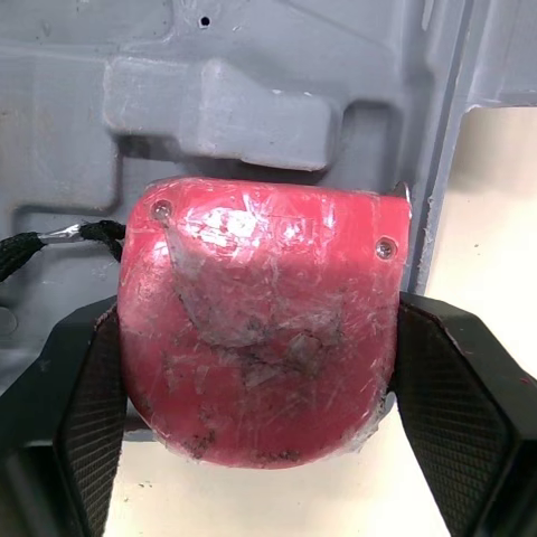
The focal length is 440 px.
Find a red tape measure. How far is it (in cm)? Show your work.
Pixel: (260, 337)
Edges: (243, 467), (271, 185)
Size in pixels = sqrt((271 - 243)**2 + (467 - 185)**2) = 283 px
Actual size ~ 5.5 cm
Depth = focal length * actual size / size in pixels = 440 * 5.5 / 283 = 8.6 cm
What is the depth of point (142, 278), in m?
0.085
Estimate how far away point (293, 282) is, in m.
0.082
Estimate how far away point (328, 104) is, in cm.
9.6
